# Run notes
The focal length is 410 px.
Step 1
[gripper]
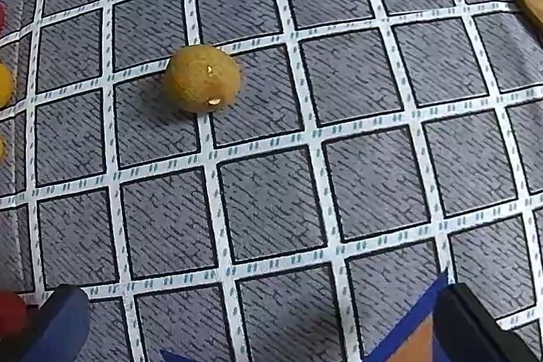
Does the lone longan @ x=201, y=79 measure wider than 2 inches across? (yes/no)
no
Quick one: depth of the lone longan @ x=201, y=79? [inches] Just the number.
5.4
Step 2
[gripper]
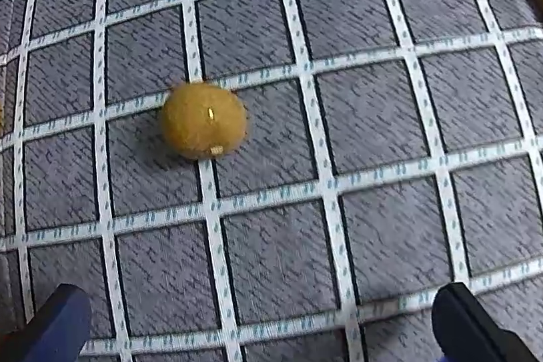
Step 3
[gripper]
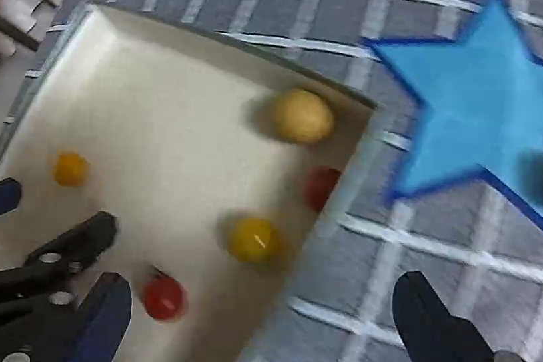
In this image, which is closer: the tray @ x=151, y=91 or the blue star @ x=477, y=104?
blue star
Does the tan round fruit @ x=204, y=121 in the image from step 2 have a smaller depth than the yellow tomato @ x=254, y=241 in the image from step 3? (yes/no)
yes
